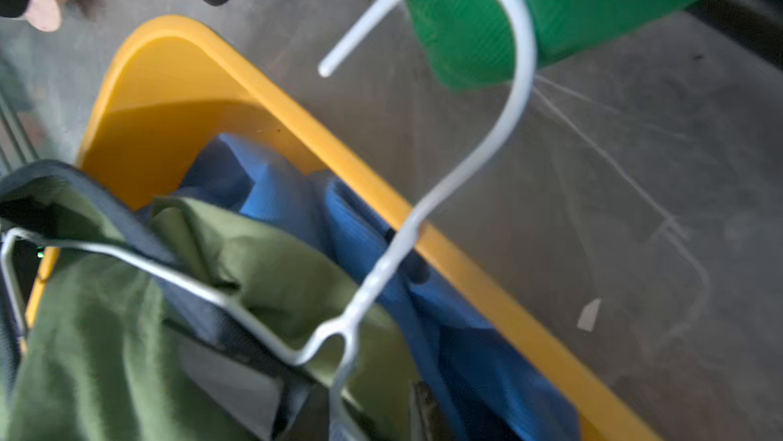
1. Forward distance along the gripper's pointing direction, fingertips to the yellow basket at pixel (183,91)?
Approx. 115 millimetres
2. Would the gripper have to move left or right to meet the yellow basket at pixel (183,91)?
Left
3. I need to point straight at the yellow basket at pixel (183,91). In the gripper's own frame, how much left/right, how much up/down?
92 millimetres to the left / 64 millimetres up
